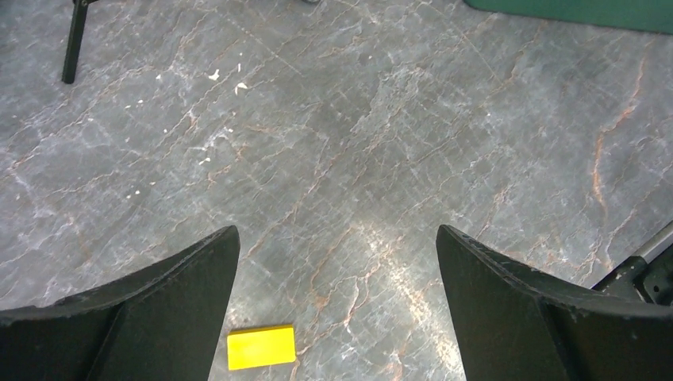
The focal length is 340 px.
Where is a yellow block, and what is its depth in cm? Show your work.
Pixel: (260, 347)
Edges: (227, 351), (294, 343)
Apparent size = √((294 - 227)² + (351 - 343)²) = 67 px
Actual size ≈ 5.0 cm
Depth = focal length · actual size / apparent size = 340 · 5.0 / 67 = 25.4 cm
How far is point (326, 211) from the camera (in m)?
0.297
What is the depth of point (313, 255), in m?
0.290
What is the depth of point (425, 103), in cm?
32.8
